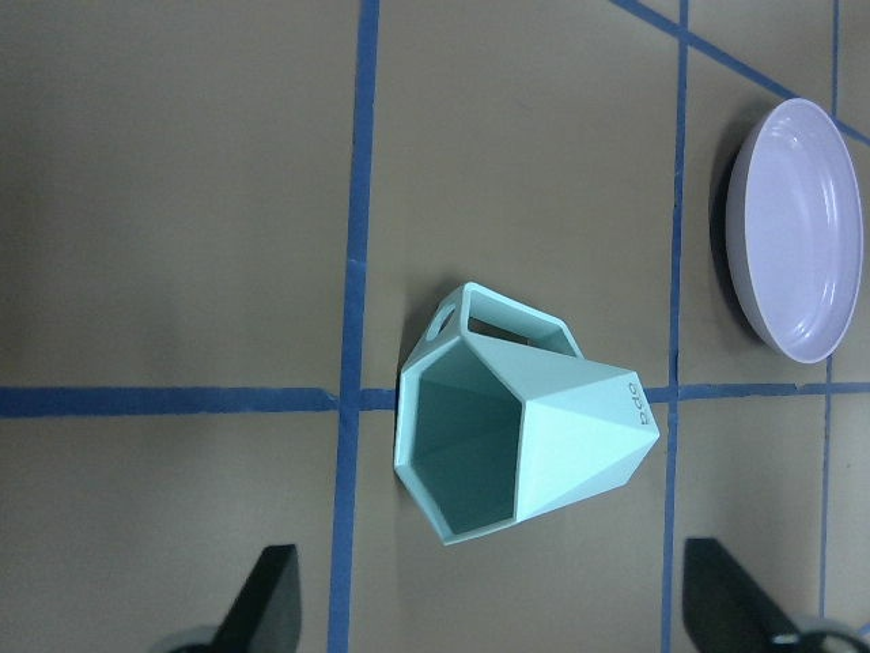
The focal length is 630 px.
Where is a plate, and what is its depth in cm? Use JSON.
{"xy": [793, 211], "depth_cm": 50.8}
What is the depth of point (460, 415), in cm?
30.4
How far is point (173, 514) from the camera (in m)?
0.227
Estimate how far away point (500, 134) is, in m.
0.325
